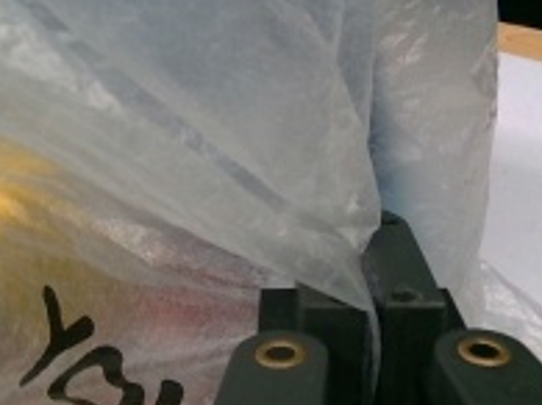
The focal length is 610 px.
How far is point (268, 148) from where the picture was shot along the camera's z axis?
0.307 feet

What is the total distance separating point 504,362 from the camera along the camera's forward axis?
6.8 centimetres

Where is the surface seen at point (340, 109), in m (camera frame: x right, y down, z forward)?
(0.011, -0.014, 0.094)

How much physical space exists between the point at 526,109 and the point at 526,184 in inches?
2.42

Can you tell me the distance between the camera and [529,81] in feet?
1.139

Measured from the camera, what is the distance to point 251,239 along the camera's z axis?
95 millimetres

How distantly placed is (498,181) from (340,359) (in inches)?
9.55

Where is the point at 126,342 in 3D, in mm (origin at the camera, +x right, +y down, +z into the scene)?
(-36, 35, 153)

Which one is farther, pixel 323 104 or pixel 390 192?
pixel 390 192

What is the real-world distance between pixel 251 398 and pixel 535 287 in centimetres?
21.6

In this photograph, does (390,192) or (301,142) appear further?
(390,192)

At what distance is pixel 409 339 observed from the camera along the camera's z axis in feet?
0.254

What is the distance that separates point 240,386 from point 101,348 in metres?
0.101

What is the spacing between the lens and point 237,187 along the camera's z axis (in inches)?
3.68

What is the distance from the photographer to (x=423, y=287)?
82mm

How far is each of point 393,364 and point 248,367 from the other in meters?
0.021

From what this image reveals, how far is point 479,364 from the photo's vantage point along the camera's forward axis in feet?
0.221

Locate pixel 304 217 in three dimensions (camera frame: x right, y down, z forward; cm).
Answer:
(0.5, 0.2, 9.5)

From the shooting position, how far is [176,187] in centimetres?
9.4
